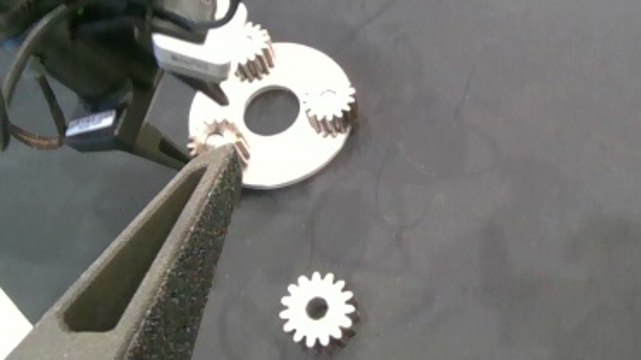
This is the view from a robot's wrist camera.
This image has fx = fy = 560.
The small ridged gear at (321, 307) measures 5.1 centimeters across.
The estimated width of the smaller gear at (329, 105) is 3.9 centimeters.
